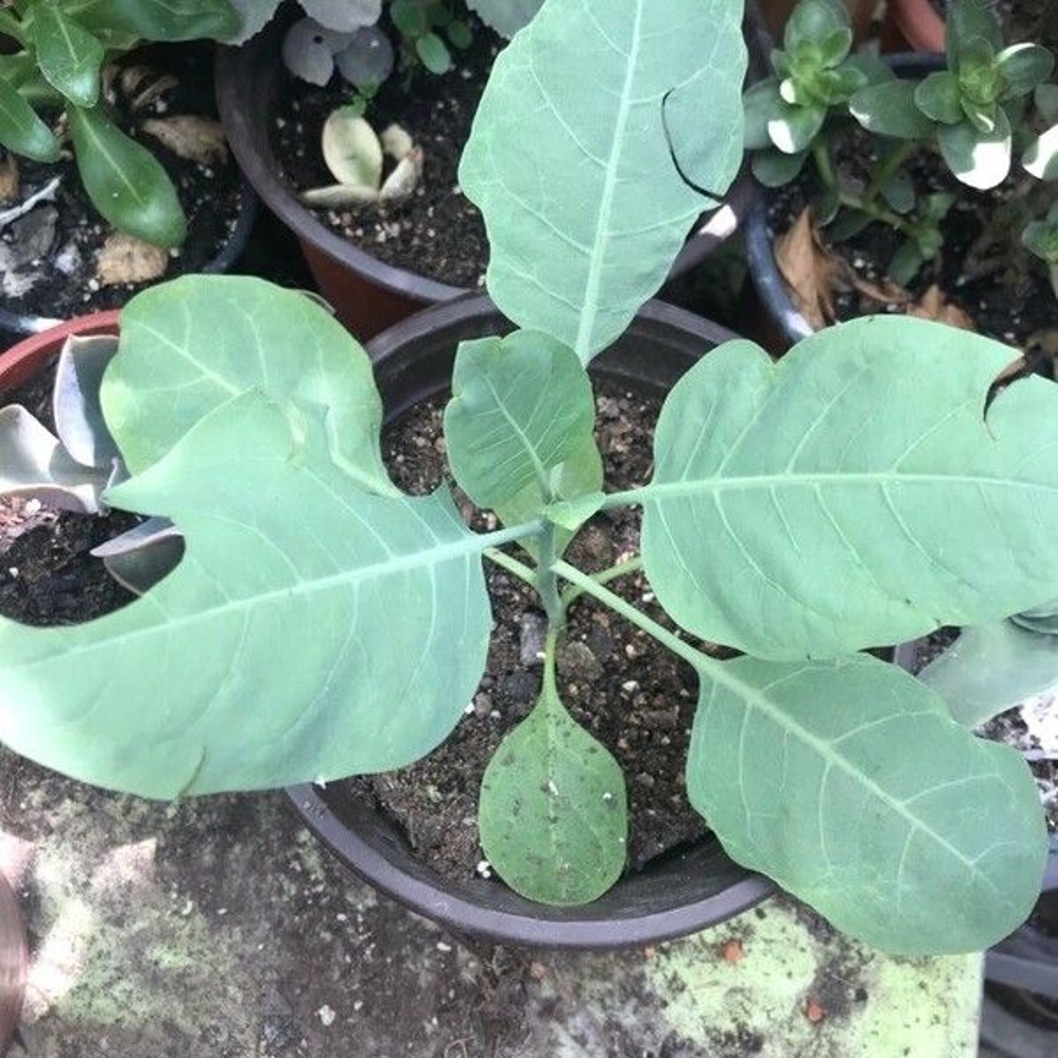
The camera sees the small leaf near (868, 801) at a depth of 44.6 centimetres.
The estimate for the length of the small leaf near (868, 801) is 8.6 centimetres.
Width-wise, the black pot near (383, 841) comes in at 15.4 centimetres.
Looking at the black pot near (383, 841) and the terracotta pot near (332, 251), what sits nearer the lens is the black pot.
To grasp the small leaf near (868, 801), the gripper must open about 5.4 centimetres.
